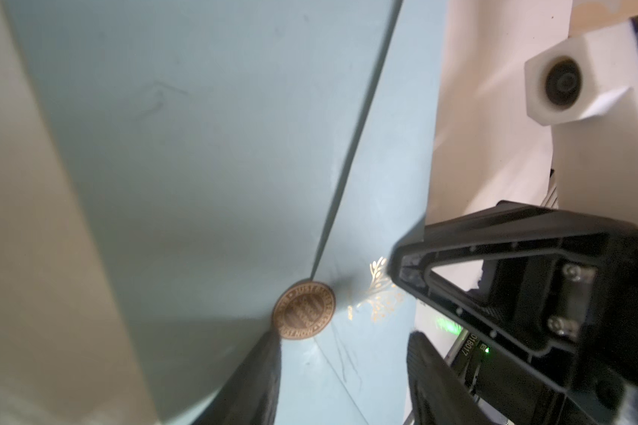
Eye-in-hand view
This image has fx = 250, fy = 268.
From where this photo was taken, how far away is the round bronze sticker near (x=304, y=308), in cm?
10.0 centimetres.
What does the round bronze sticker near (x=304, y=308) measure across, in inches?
Just about 1.0 inches.
